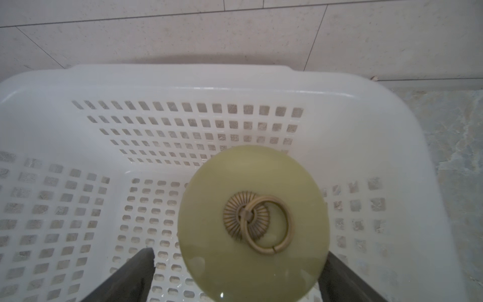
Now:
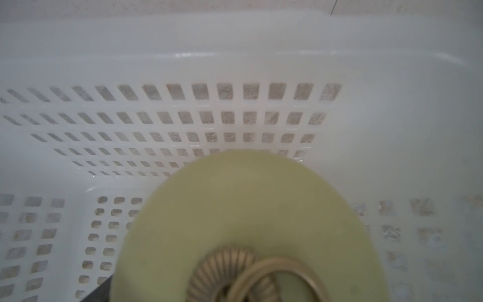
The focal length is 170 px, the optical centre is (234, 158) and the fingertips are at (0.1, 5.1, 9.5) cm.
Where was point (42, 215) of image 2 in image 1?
[96, 187]
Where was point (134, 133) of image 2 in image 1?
[169, 131]
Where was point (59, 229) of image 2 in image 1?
[105, 199]
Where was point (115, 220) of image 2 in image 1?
[145, 196]
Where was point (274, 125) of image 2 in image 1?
[264, 131]
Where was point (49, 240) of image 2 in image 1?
[99, 206]
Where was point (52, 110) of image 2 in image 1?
[120, 114]
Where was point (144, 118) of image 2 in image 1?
[178, 122]
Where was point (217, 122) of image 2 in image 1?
[226, 127]
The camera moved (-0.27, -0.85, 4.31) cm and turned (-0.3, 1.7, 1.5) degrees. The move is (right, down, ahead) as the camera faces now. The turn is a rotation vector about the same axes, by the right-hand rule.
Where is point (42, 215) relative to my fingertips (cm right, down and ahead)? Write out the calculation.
Same point in image 1: (96, 187)
Lens distortion: small
Without the rotation = (96, 187) rotated by (0.3, -1.7, -1.5) degrees = (88, 191)
Disparity in x = 88 - 42 = 46 px
Pixels from centre = 88 - 234 = -146 px
Depth = (focal length * move right - pixels from centre * move ahead) / disparity = (170 * (-0.27) - (-146) * 4.31) / 46 = (-45.9 - (-629.26)) / 46 = 583.36 / 46 = 12.7 cm
Right of the camera ≈ -14.4 cm
Down from the camera ≈ 4.0 cm
From the fingertips = (right, down, depth) - fingertips = (-14.4, 4.0, 12.7) - (0.1, 5.1, 9.5) = (-14.5, -1.1, 3.2) cm
Between the fingers? no
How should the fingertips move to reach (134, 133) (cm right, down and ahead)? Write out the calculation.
Same point in image 1: (169, 131)
Lens distortion: small
Without the rotation = (169, 131) rotated by (0.3, -1.7, -1.5) degrees = (162, 132)
Disparity in x = 162 - 134 = 28 px
Pixels from centre = 162 - 234 = -72 px
Depth = (focal length * move right - pixels from centre * move ahead) / disparity = (170 * (-0.27) - (-72) * 4.31) / 28 = (-45.9 - (-310.32)) / 28 = 264.42 / 28 = 9.4 cm
Right of the camera = (x - centre x) * depth / focal length = (134 - 234) * 9.4 / 170 = -5.5 cm
Down from the camera = (y - centre y) * depth / focal length = (133 - 158) * 9.4 / 170 = -1.4 cm
From the fingertips = (right, down, depth) - fingertips = (-5.5, -1.4, 9.4) - (0.1, 5.1, 9.5) = (-5.6, -6.5, -0.1) cm
Between the fingers? no
